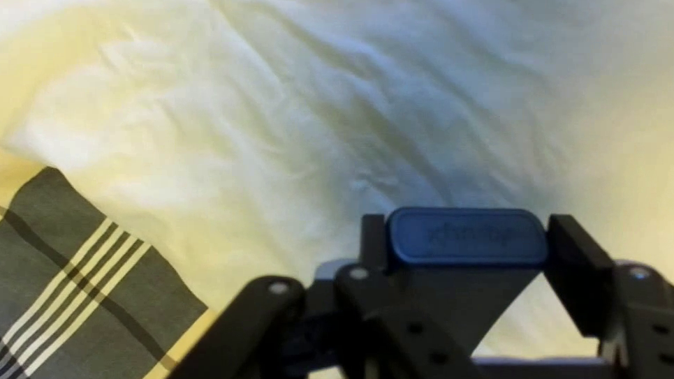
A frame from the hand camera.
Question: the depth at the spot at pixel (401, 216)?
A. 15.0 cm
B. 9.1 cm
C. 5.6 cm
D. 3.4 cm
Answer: A.

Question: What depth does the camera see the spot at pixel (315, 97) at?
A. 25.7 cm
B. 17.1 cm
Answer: A.

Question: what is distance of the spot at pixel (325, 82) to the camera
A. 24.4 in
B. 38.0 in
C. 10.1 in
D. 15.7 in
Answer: C.

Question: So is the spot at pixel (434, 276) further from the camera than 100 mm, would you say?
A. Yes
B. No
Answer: A.

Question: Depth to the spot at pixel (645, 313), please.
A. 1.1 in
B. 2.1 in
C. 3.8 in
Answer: C.

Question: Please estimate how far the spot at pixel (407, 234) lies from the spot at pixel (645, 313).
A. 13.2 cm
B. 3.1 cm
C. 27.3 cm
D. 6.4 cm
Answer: D.

